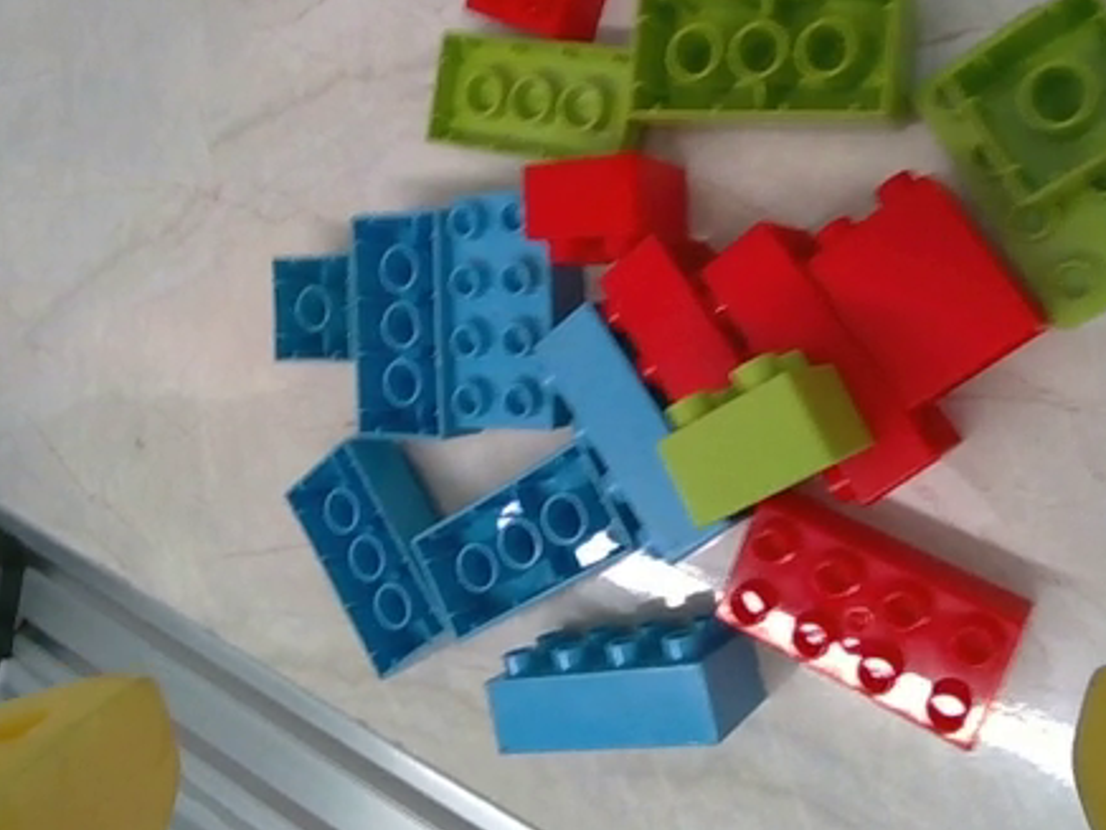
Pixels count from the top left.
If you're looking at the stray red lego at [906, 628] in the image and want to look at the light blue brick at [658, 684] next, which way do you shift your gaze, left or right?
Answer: Left
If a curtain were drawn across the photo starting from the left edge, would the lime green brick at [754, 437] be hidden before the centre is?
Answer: No
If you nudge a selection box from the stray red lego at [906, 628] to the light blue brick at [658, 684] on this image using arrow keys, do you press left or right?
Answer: Left
